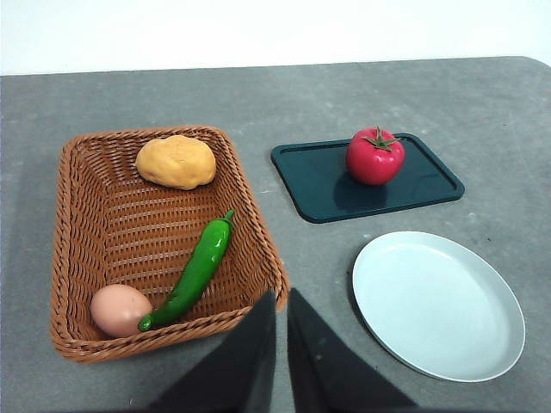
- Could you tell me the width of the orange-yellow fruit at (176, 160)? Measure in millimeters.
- ~63 mm.
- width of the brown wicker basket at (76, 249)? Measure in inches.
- ~7.8 in.
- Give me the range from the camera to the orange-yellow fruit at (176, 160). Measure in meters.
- ~0.460 m.
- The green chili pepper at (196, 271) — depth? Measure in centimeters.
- ~38.5 cm.
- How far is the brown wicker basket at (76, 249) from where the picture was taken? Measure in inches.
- ~14.7 in.
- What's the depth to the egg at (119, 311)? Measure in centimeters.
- ~33.7 cm.
